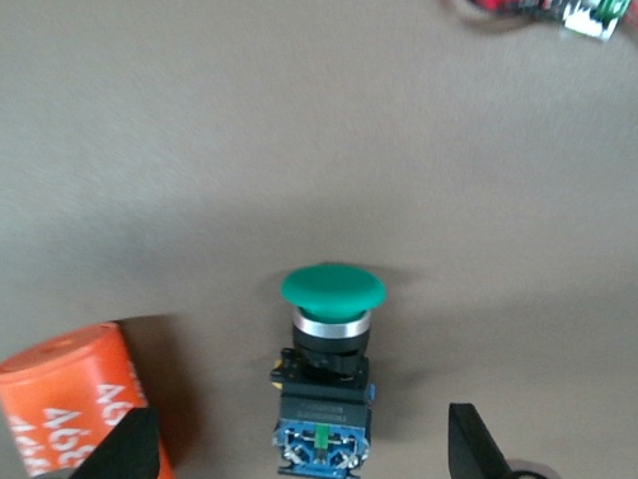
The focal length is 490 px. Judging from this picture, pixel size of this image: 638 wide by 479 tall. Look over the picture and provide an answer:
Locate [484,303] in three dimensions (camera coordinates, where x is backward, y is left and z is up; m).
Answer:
(-0.196, -0.067, -0.026)

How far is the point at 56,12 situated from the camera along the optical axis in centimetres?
19.5

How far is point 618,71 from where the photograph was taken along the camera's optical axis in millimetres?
174

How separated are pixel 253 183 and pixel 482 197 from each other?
0.090 m

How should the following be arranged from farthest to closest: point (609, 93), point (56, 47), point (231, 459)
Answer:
point (231, 459) → point (56, 47) → point (609, 93)

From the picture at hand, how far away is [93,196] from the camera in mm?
208

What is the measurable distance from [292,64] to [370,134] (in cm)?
4.0

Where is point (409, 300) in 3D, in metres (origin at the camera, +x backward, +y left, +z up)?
(-0.201, -0.037, -0.025)

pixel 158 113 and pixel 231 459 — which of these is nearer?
pixel 158 113

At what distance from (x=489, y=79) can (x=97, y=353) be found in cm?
18.1

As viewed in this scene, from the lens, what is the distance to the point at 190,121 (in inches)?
7.76

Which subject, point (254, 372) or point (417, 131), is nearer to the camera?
point (417, 131)

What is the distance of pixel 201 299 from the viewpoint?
0.693ft

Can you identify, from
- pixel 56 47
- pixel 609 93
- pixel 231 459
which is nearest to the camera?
pixel 609 93

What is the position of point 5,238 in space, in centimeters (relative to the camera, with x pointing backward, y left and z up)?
(-21.7, 13.5, 0.1)

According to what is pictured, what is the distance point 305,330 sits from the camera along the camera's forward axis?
180 mm

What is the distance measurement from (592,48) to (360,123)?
0.089 metres

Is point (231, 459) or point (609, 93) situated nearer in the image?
point (609, 93)

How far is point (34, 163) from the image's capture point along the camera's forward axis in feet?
0.684

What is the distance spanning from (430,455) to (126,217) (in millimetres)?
164

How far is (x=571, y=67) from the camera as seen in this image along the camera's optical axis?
0.176 metres

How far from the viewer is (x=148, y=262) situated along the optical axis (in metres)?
0.211

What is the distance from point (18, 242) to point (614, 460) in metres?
0.270
